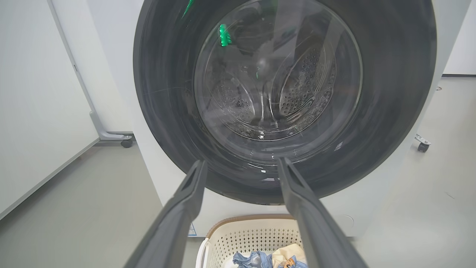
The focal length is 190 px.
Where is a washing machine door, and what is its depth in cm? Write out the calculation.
Location: (390, 92)
Edges: (139, 102), (424, 102)
Span in the image = 424 - 139 = 285 px
Actual span ≈ 45.8 cm
Depth = focal length * actual span / span in the image = 190 * 45.8 / 285 = 30.5 cm
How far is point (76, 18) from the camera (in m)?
0.756
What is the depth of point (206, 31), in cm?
27.5
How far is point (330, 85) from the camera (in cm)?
33.6
